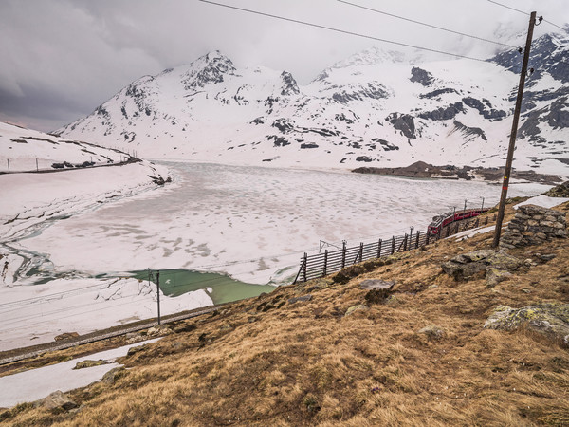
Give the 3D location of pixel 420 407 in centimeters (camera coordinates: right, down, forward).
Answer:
(260, 370, 496)

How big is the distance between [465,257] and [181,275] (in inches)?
769

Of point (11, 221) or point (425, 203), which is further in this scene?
point (425, 203)

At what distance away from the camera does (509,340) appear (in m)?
6.35

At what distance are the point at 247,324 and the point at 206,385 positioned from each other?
521cm

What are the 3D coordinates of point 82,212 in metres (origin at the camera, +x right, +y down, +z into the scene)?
(-29.06, -0.21, 37.47)

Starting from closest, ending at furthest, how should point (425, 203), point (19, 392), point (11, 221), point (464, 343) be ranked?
point (464, 343), point (19, 392), point (11, 221), point (425, 203)

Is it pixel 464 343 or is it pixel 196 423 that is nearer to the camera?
pixel 196 423

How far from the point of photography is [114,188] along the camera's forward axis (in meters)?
53.8

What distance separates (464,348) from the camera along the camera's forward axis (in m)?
6.68

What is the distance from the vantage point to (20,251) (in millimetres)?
23172

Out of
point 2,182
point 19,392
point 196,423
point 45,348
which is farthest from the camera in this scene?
point 2,182

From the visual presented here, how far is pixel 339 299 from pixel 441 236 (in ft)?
74.4

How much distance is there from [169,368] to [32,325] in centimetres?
1198

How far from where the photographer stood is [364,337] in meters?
8.25

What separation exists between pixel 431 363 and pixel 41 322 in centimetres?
1946

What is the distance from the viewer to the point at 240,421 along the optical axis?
5598 millimetres

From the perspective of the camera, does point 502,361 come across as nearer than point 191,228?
Yes

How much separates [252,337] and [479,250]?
459 inches

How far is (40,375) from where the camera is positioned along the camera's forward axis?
923 cm

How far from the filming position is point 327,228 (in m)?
34.2

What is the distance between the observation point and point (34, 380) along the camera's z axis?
29.2ft

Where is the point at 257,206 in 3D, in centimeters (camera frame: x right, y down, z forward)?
(-481, -127, 4622)
